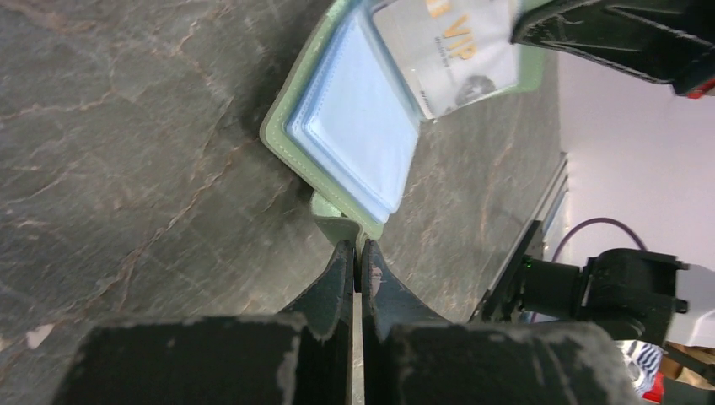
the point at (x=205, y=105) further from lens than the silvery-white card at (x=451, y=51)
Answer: no
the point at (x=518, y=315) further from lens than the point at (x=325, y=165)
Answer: yes
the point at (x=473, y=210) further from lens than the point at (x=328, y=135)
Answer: yes
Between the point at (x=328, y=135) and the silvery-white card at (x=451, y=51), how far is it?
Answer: It comes to 8.0 cm.
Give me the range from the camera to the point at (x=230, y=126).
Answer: The depth is 13.9 cm.
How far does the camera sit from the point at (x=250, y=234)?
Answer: About 15.0 cm from the camera.
